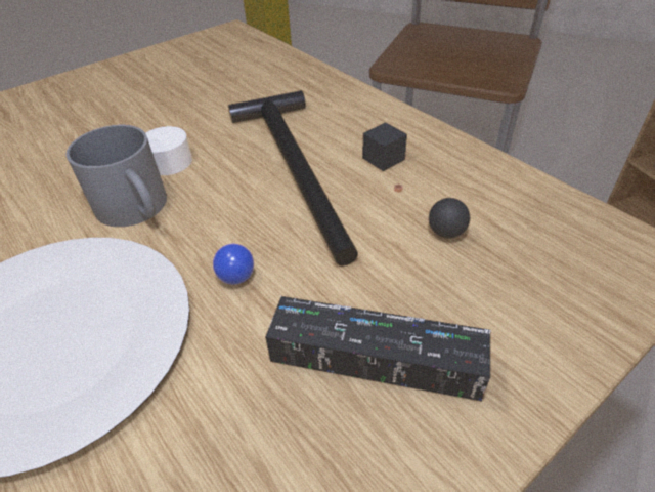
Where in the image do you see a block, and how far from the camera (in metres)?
[384, 146], 0.584 metres

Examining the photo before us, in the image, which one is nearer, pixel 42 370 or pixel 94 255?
pixel 42 370

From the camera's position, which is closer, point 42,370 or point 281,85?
point 42,370

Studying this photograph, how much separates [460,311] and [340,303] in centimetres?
11.1

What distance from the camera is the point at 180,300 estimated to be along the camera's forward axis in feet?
1.49

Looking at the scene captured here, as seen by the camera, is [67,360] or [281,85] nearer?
[67,360]

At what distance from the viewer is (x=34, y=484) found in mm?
355

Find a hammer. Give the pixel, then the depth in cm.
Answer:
(299, 167), 58.2 cm

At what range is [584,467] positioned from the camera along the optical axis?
1.04 metres

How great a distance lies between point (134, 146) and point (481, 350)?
1.450ft

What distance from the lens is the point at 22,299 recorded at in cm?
47.6

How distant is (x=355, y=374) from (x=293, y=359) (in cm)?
5.3

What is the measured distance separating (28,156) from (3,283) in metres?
0.26

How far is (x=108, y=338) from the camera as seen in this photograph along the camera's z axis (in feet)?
1.44

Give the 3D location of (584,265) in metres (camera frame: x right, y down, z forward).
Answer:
(0.256, 0.020, 0.486)

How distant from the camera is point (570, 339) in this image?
42.5 centimetres

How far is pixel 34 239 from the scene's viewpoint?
54.5cm

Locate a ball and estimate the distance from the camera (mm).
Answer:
(233,263), 459 mm

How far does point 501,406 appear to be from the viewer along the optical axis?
1.259 ft

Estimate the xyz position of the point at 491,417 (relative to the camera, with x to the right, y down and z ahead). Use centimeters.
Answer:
(12.7, 13.2, 37.8)
